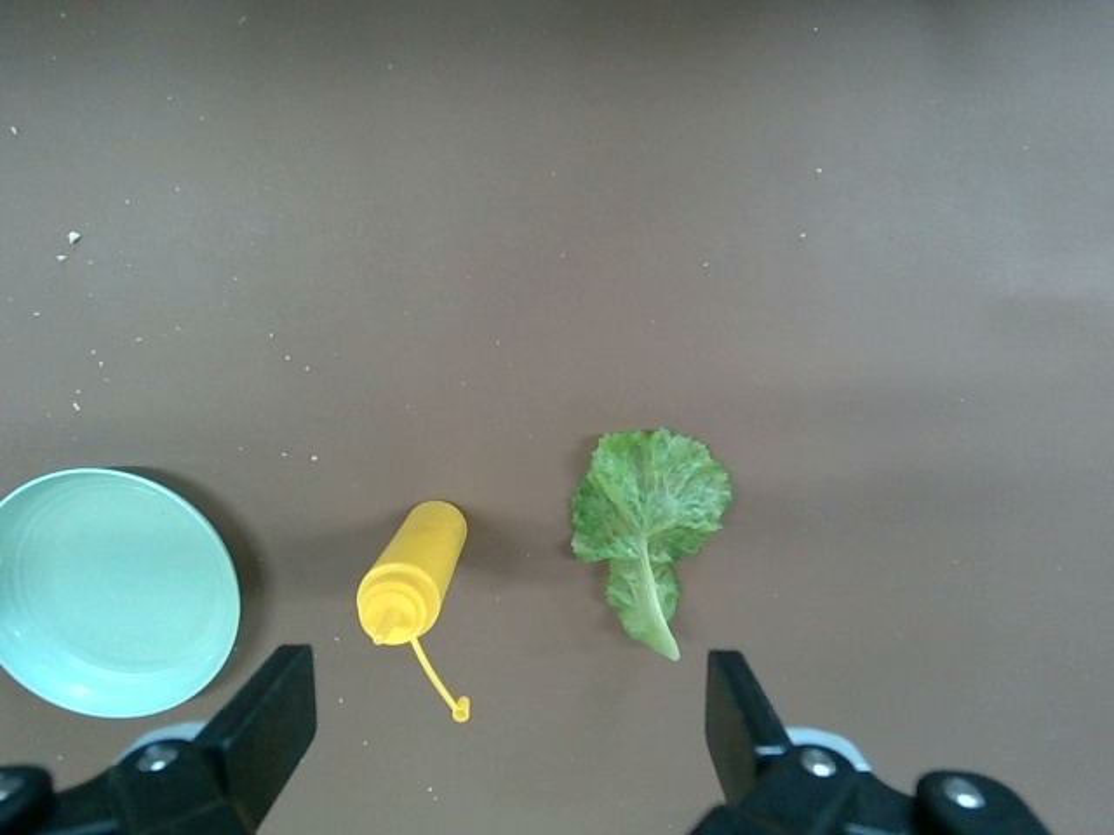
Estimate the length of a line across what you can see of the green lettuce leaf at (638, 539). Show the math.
Physical size ≈ 14.2 cm
Edge pixels: (615, 609), (674, 433)
Apparent size = √((674 - 615)² + (609 - 433)²) = 186 px
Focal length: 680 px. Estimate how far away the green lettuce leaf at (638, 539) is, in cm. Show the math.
Distance from the camera = focal length · physical size / apparent size = 680 · 14.2 / 186 = 51.9 cm
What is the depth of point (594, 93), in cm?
46.5
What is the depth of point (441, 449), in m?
0.508
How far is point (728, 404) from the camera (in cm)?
50.5
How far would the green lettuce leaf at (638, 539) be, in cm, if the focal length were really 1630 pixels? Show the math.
Distance from the camera = focal length · physical size / apparent size = 1630 · 14.2 / 186 = 124.4 cm
